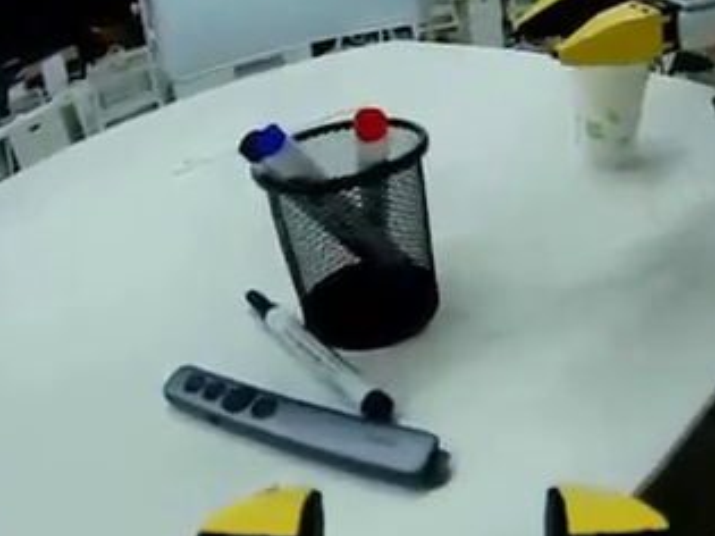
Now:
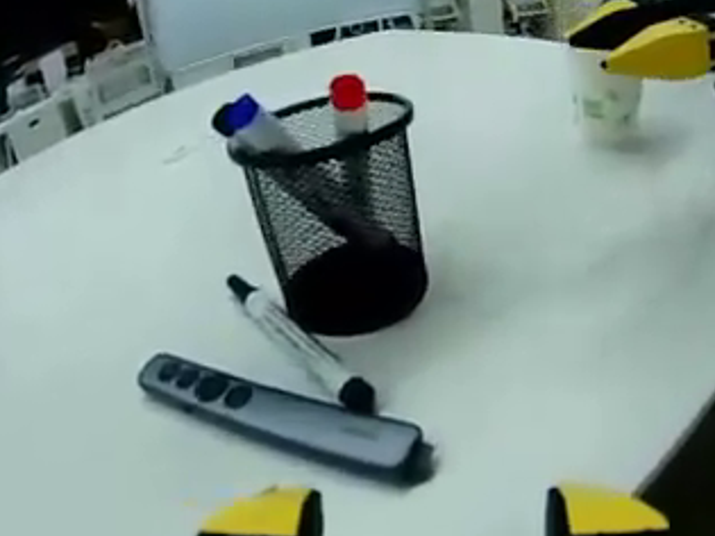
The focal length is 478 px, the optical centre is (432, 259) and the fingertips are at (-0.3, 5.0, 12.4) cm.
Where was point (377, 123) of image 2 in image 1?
[396, 152]
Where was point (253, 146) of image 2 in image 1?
[278, 173]
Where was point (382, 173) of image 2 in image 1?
[399, 199]
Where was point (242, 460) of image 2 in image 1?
[271, 470]
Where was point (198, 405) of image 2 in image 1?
[225, 416]
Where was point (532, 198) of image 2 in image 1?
[536, 217]
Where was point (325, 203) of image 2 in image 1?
[347, 227]
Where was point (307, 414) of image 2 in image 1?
[331, 424]
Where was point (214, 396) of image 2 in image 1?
[240, 407]
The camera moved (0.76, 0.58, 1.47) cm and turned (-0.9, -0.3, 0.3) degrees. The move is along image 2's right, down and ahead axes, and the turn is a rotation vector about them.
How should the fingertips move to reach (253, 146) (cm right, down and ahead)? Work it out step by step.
Same point in image 1: (278, 173)
Lens distortion: too large to triangulate
Depth ≈ 17.9 cm
Right of the camera ≈ -7.2 cm
Down from the camera ≈ -4.5 cm
Offset = (right, down, depth) - fingertips = (-7.2, -4.5, 17.9) - (-0.3, 5.0, 12.4) = (-6.9, -9.5, 5.5) cm
Between the fingers? no
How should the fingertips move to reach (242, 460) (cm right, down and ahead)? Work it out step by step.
Same point in image 1: (271, 470)
Lens distortion: too large to triangulate
Depth ≈ 17.5 cm
Right of the camera ≈ -7.9 cm
Down from the camera ≈ 8.3 cm
Offset = (right, down, depth) - fingertips = (-7.9, 8.3, 17.5) - (-0.3, 5.0, 12.4) = (-7.6, 3.3, 5.1) cm
Between the fingers? no
